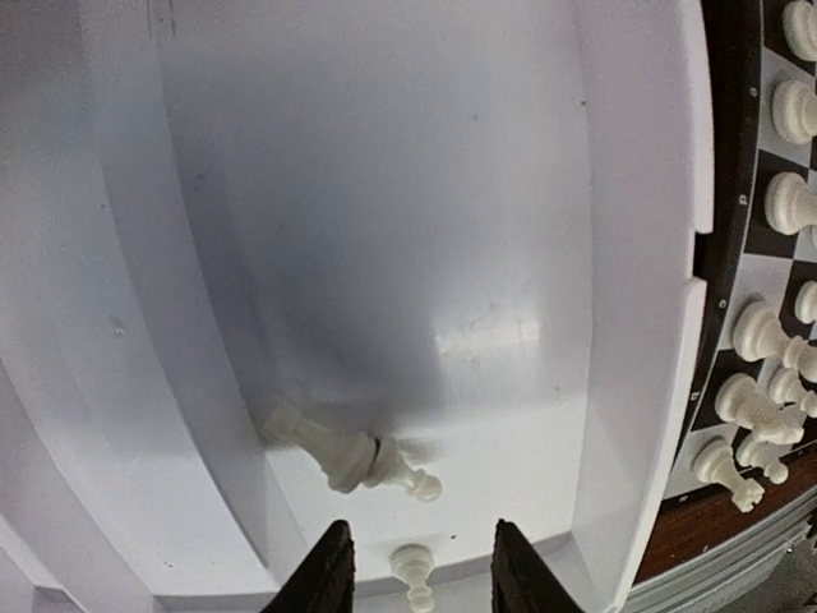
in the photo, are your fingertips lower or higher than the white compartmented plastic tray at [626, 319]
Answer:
Lower
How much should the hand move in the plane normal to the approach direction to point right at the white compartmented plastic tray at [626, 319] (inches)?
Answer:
2.0in right; 1.8in up
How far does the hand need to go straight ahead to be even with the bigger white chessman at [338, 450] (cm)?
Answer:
Roughly 2.0cm
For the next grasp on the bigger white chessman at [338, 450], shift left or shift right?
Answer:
Left
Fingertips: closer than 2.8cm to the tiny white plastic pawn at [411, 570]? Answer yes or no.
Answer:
No
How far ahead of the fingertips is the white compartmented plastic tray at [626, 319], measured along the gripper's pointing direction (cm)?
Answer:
Roughly 2.8cm
